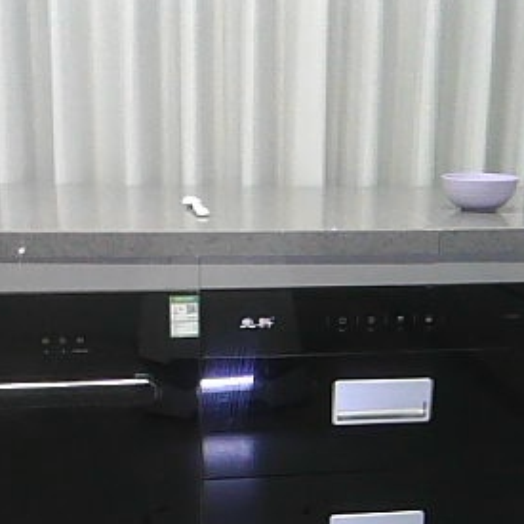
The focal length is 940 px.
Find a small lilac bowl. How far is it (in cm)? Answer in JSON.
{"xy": [471, 189], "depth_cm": 158.3}
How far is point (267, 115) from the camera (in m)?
1.970
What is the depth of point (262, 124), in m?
1.960
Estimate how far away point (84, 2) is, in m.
1.873
